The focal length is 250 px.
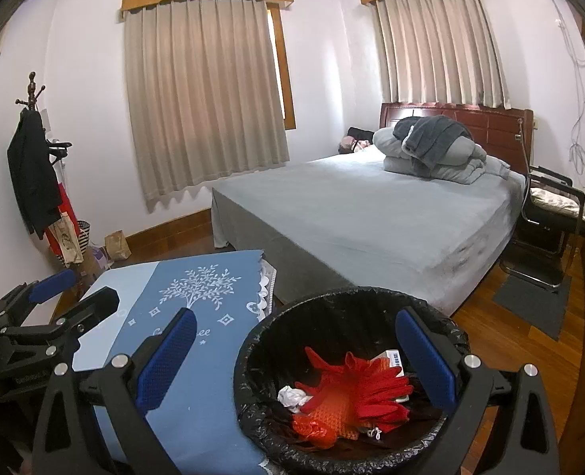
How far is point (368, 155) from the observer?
2.20 metres

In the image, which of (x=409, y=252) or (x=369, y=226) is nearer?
(x=409, y=252)

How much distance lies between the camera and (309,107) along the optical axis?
8.455 ft

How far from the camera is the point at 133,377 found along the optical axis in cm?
6.4

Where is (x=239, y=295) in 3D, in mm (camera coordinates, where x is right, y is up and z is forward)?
(-113, -122, 499)

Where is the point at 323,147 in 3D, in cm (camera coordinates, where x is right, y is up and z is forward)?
(38.2, 111.3, 284.5)

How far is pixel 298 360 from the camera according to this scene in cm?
40.4

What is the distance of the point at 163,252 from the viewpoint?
200.8 centimetres

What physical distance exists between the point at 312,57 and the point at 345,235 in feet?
8.83

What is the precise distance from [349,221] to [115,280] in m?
0.82

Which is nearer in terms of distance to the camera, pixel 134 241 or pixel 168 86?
pixel 168 86

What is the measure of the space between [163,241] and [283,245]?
175.5 cm

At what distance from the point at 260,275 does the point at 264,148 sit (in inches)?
81.74

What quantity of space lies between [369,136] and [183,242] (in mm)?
2395

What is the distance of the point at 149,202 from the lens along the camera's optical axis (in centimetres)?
203.9

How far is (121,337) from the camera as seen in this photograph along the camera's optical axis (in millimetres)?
396

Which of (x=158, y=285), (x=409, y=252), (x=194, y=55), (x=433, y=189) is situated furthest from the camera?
(x=194, y=55)

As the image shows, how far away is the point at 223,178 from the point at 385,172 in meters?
1.51

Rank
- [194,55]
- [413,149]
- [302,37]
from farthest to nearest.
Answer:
1. [302,37]
2. [194,55]
3. [413,149]

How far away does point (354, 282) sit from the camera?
0.60m

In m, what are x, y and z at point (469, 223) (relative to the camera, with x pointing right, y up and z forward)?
(0.665, 0.056, 0.744)

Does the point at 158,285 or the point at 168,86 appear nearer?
the point at 158,285

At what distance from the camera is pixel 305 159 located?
2.78 m
